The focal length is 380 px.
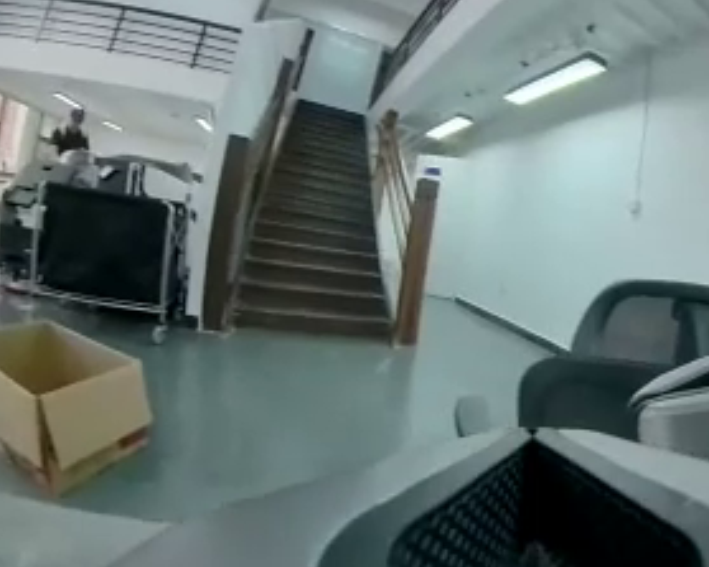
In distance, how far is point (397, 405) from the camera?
202.3 centimetres

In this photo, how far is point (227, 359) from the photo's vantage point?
2401 millimetres

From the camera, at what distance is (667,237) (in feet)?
6.32

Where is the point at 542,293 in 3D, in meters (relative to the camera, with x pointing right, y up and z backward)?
(1.695, -0.119, -3.258)

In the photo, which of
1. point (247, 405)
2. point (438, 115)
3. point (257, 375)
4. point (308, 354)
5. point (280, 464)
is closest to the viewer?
point (280, 464)

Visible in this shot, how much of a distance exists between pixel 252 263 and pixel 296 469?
235.5 cm

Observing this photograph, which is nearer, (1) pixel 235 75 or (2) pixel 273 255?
(1) pixel 235 75

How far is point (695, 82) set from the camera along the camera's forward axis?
1.65 metres

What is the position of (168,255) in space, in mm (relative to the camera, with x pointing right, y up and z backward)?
(-1120, 149, -2435)

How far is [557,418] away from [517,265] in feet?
11.40

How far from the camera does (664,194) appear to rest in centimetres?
193.9

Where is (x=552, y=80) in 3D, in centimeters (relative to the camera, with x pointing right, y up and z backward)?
(139.0, 156.8, -239.3)

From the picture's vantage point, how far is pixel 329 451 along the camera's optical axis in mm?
1562

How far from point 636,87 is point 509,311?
2.53 m

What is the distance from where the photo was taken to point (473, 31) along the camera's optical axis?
2344 mm

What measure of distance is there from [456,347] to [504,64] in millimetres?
2633

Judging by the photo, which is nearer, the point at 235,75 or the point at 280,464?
the point at 280,464

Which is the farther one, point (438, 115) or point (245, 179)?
point (438, 115)

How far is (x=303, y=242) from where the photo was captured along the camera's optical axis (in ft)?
12.63

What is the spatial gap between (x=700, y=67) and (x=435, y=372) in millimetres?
2827

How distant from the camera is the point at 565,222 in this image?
2978 millimetres

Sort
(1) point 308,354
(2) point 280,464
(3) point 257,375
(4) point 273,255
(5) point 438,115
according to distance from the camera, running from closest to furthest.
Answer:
1. (2) point 280,464
2. (3) point 257,375
3. (1) point 308,354
4. (4) point 273,255
5. (5) point 438,115

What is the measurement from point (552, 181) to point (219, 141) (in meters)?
2.80
